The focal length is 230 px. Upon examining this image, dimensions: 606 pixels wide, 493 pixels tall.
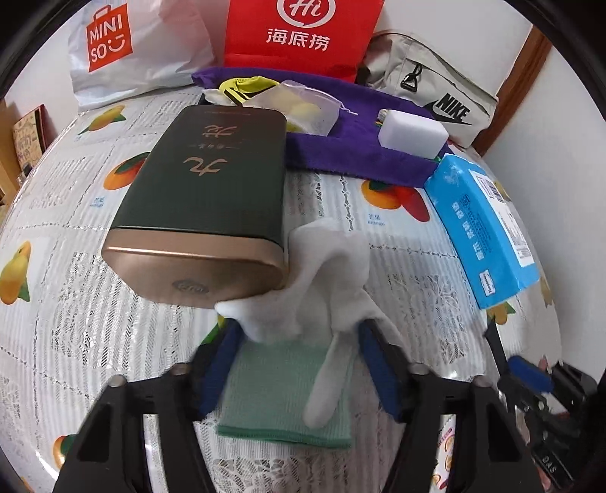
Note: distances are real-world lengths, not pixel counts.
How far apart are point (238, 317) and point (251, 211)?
0.05 meters

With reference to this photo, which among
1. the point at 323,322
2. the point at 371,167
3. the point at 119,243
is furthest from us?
the point at 371,167

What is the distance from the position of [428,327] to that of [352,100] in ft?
1.13

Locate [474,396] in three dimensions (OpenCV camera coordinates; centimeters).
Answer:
(6.1, 4.6, 5.4)

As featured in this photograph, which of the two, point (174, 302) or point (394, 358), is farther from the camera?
point (174, 302)

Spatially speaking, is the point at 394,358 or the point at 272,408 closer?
the point at 394,358

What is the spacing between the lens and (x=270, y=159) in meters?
0.11

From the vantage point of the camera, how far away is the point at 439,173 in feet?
0.67

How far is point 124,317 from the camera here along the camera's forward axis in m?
0.11

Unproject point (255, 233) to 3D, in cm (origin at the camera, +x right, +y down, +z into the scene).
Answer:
(-1.6, -1.1, 8.4)

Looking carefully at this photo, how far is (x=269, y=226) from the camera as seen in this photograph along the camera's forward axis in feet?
0.29

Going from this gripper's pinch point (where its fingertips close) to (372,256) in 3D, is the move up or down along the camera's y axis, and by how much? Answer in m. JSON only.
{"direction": "up", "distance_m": 0.040}

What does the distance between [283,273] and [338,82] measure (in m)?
0.35

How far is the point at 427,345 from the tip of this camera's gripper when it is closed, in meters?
0.10

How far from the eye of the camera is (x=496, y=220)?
155 mm

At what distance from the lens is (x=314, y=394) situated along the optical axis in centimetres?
11.3

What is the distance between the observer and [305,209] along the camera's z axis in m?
0.18

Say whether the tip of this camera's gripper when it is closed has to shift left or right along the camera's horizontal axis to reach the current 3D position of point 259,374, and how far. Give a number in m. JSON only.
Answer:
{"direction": "left", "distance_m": 0.021}

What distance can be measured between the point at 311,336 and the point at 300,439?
6.0 centimetres

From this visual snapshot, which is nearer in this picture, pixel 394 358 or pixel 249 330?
pixel 394 358

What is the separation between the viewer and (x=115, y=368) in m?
0.09

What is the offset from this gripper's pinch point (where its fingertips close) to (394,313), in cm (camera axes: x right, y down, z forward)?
(6.7, 0.1, 2.1)

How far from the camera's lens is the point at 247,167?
9.9 cm

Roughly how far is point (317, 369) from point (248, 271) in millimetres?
72

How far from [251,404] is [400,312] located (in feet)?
0.38

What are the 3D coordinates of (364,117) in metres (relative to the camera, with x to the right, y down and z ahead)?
(0.097, -0.216, 0.287)

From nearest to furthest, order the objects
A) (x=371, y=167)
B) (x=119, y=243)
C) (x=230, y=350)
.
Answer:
(x=119, y=243)
(x=230, y=350)
(x=371, y=167)
